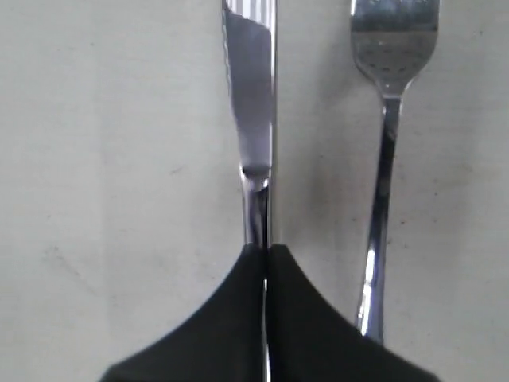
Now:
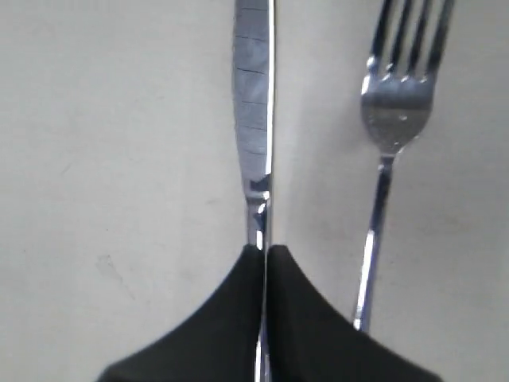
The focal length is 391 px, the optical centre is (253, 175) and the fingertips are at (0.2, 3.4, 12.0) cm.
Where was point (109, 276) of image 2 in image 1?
[62, 271]
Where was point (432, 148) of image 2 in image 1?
[439, 83]
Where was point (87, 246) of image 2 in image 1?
[29, 238]
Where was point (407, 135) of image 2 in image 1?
[411, 69]
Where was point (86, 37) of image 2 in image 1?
out of view
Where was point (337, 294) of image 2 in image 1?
[340, 269]
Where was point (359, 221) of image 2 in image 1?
[362, 179]
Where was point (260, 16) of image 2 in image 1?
out of view
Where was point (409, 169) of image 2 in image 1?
[417, 110]
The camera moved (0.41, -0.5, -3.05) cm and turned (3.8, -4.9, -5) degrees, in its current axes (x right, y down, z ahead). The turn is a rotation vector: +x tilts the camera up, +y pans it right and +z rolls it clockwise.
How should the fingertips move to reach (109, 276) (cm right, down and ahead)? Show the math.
In image 1: (62, 271)
Lens distortion: small
Corrected for the turn = (62, 271) rotated by (-3.8, 4.9, 5) degrees = (91, 279)
Disparity in x = 91 - 109 = -18 px
Pixels from centre = 91 - 253 = -162 px
Depth = (focal length × move right - pixels from centre × move ahead) / disparity = (391 × 0.41 - (-162) × (-3.05)) / (-18) = (160.31 - 494.1) / (-18) = -333.79 / (-18) = 18.5 cm
Right of the camera = (x - centre x) × depth / focal length = (109 - 253) × 18.5 / 391 = -6.8 cm
Down from the camera = (y - centre y) × depth / focal length = (276 - 175) × 18.5 / 391 = 4.8 cm
From the fingertips = (right, down, depth) - fingertips = (-6.8, 4.8, 18.5) - (0.2, 3.4, 12.0) = (-7.0, 1.4, 6.5) cm
Would the fingertips close on that exact spot? no
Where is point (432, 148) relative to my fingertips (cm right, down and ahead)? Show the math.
In image 1: (439, 83)
Lens distortion: small
Corrected for the turn = (439, 83) rotated by (-3.8, 4.9, 5) degrees = (486, 125)
Disparity in x = 486 - 432 = 54 px
Pixels from centre = 486 - 253 = 233 px
Depth = (focal length × move right - pixels from centre × move ahead) / disparity = (391 × 0.41 - 233 × (-3.05)) / 54 = (160.31 - (-710.65)) / 54 = 870.96 / 54 = 16.1 cm
Right of the camera = (x - centre x) × depth / focal length = (432 - 253) × 16.1 / 391 = 7.4 cm
Down from the camera = (y - centre y) × depth / focal length = (148 - 175) × 16.1 / 391 = -1.1 cm
From the fingertips = (right, down, depth) - fingertips = (7.4, -1.1, 16.1) - (0.2, 3.4, 12.0) = (7.2, -4.5, 4.1) cm
Would the fingertips close on that exact spot? no
